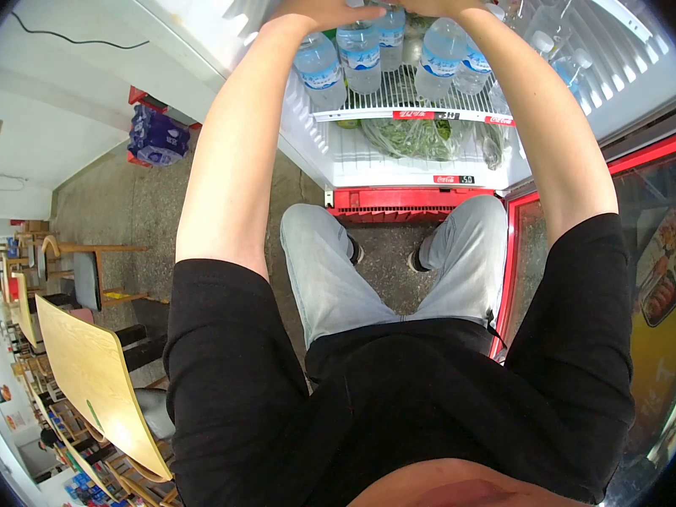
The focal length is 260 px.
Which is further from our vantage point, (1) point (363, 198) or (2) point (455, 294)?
(1) point (363, 198)

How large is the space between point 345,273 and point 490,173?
52.6 centimetres

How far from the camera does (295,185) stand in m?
1.127

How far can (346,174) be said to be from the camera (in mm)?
723

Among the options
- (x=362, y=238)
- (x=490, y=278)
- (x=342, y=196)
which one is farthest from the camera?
(x=362, y=238)

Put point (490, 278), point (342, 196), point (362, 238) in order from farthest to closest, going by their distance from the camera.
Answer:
point (362, 238), point (342, 196), point (490, 278)

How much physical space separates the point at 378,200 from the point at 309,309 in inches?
15.88

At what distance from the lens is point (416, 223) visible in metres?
1.065

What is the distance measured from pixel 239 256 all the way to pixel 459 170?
0.684 metres

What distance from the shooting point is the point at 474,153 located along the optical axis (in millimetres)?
661

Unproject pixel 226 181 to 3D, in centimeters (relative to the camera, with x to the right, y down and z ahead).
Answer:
(-7.6, -4.9, 16.1)

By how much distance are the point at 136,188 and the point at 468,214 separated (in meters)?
1.873

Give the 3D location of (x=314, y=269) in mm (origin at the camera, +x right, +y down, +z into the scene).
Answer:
(-49, 34, 543)

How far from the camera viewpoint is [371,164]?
0.708 meters

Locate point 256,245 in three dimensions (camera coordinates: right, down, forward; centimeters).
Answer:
(-6.4, -0.6, 19.9)

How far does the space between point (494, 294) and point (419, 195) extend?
37.7 cm

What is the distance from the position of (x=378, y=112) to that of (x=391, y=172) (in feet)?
0.972

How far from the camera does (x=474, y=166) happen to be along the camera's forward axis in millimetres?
655

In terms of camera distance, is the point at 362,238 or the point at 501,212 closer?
the point at 501,212

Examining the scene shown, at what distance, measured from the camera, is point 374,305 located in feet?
1.886

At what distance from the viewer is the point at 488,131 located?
0.600 meters

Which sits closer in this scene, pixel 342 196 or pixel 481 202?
pixel 481 202

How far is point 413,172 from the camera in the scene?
69.0cm
